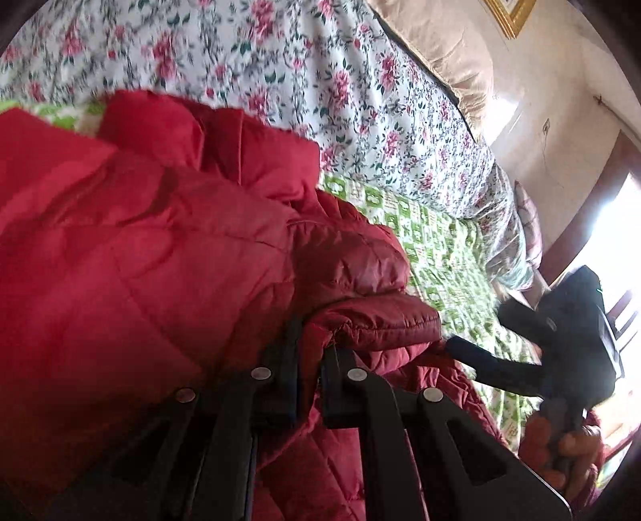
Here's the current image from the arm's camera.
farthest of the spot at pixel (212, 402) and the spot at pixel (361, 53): The spot at pixel (361, 53)
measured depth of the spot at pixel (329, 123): 0.327 metres
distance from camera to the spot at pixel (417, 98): 0.343 metres
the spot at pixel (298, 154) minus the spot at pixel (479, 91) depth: -0.095 metres
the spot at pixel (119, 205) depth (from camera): 0.120 metres
